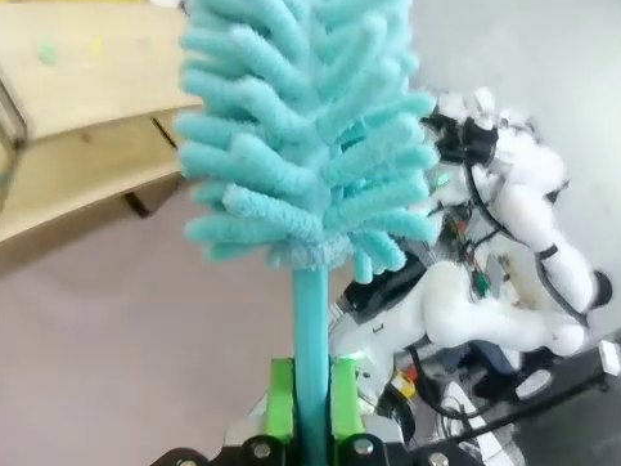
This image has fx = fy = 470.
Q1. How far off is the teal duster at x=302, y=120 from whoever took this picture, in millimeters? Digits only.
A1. 114

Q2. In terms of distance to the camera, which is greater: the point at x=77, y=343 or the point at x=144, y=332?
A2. point at x=144, y=332

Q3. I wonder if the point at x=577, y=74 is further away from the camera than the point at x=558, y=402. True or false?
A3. true

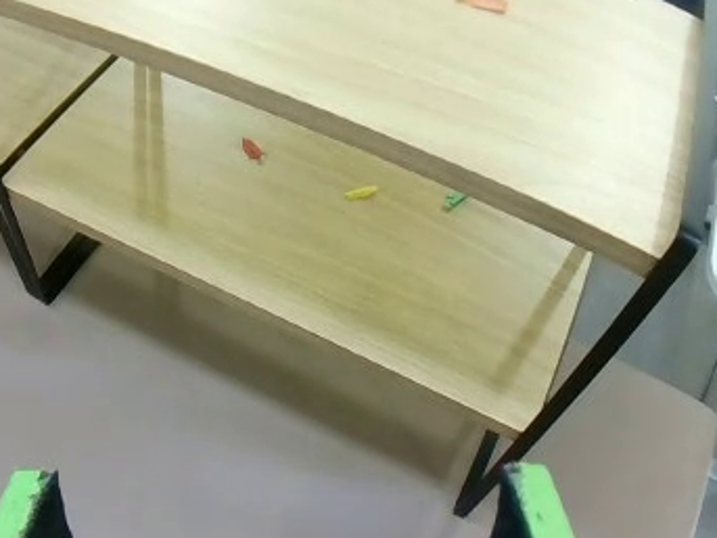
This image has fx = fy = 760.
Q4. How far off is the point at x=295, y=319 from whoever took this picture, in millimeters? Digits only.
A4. 462

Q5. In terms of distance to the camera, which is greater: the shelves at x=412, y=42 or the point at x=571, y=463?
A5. point at x=571, y=463

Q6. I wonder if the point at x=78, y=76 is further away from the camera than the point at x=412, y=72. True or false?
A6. true

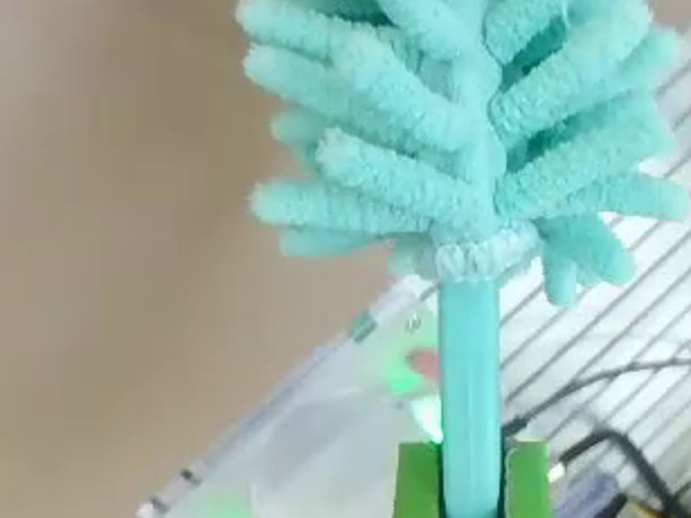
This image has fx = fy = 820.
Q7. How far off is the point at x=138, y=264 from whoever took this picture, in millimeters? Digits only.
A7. 329

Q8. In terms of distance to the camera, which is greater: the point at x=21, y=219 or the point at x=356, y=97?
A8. point at x=21, y=219

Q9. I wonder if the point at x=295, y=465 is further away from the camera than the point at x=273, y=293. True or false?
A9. true

